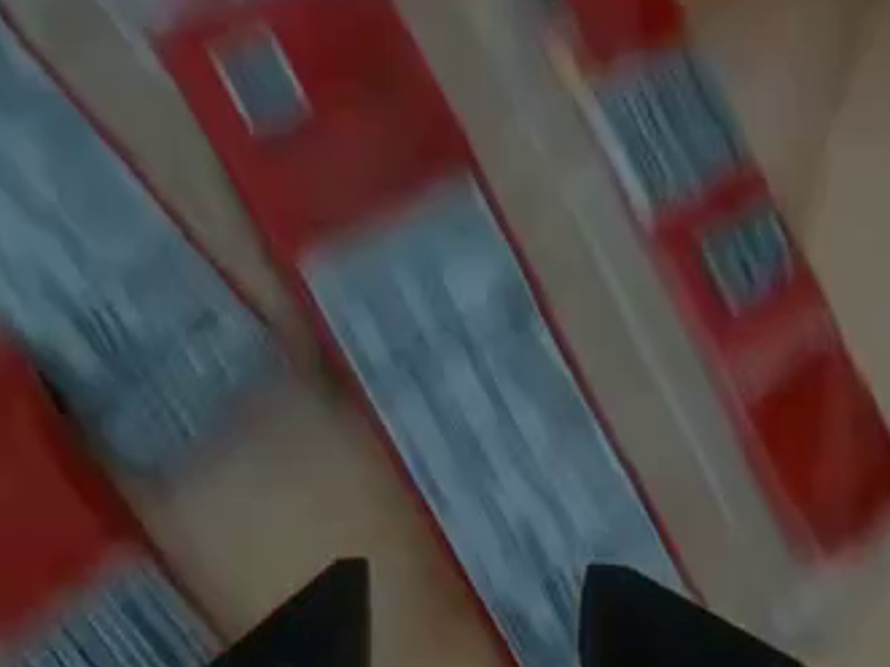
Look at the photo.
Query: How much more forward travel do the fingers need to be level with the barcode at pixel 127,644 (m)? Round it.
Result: 0.04 metres
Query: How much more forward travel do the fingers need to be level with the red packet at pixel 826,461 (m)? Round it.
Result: 0.08 metres
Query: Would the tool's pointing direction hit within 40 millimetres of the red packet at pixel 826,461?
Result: no
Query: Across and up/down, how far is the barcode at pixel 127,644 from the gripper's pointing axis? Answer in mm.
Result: 61 millimetres to the left, 31 millimetres down
